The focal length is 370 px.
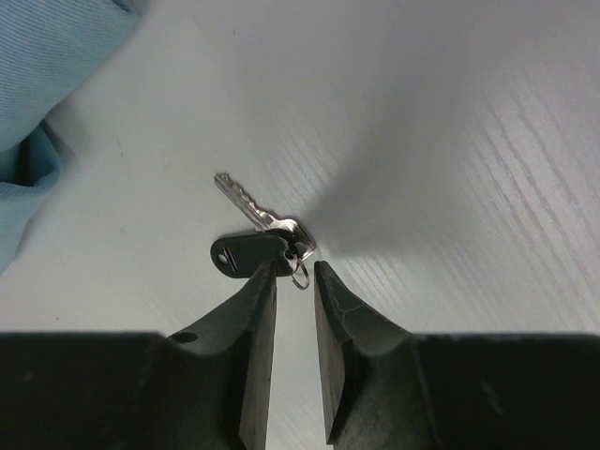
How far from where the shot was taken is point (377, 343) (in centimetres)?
7.0

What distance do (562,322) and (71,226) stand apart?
248 mm

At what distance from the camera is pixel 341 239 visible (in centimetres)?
15.4

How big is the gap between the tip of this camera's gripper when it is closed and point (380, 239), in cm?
3.6

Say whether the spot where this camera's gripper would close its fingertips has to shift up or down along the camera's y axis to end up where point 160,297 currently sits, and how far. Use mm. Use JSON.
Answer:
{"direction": "down", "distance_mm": 25}

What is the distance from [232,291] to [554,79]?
157mm

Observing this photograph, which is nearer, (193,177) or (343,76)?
(343,76)

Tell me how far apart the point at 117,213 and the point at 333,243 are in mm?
119

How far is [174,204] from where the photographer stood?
17.7 cm

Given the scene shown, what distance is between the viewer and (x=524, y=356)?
3.3 centimetres

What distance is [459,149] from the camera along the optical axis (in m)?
0.12

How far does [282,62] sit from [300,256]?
0.260ft

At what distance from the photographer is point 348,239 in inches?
6.00

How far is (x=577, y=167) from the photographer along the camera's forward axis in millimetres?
113

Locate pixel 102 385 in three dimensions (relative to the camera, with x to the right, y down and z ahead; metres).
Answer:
(-0.017, 0.014, 0.032)

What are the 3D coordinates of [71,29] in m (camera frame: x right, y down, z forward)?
(-0.079, -0.068, 0.125)

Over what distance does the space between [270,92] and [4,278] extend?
26.3 centimetres

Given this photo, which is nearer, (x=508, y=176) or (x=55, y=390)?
(x=55, y=390)

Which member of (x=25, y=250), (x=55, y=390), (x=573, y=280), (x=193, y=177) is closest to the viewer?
(x=55, y=390)

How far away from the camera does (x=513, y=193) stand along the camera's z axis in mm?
122

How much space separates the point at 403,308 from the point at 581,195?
77 mm

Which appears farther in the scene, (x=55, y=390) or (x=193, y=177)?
(x=193, y=177)

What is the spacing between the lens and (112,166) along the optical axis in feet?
0.59

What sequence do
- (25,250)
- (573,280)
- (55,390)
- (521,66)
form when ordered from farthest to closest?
(25,250) > (573,280) > (521,66) > (55,390)

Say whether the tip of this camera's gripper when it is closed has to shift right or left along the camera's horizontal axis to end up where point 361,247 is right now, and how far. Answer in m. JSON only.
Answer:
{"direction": "right", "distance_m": 0.027}

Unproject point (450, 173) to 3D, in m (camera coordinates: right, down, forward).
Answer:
(0.052, -0.018, 0.127)

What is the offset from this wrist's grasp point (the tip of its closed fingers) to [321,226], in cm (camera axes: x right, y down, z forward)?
(1.1, -1.7, 0.5)
